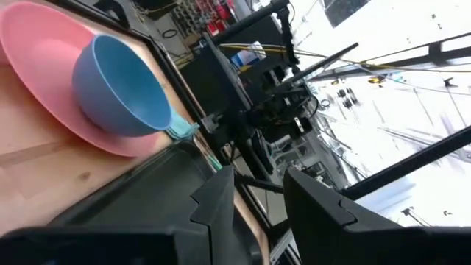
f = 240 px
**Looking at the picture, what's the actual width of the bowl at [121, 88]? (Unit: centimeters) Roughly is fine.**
12

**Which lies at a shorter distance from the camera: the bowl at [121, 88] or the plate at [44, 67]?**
plate

